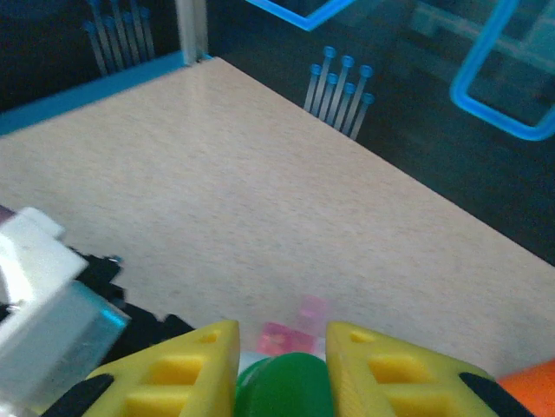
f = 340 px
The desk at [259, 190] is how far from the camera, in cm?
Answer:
51.8 cm
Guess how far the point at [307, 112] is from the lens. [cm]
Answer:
65.8 cm
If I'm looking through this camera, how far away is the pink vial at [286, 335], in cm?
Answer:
36.4 cm
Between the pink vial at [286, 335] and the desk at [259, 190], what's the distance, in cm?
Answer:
22.8 cm
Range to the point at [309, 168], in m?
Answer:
0.561 m
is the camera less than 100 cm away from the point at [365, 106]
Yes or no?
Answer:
yes
